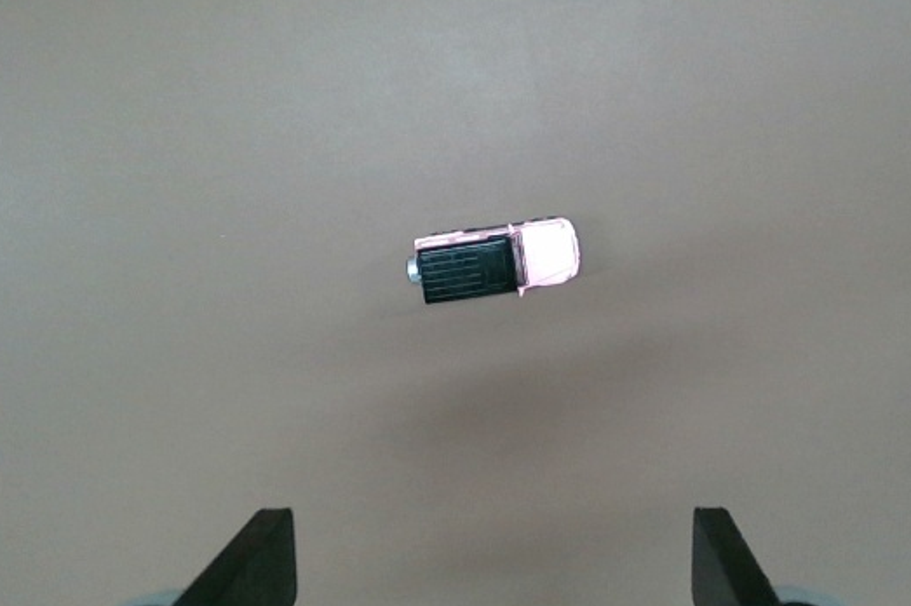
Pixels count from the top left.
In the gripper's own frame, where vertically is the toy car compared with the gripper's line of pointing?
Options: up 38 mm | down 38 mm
up 38 mm
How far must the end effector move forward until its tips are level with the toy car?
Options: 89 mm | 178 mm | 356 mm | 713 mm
356 mm
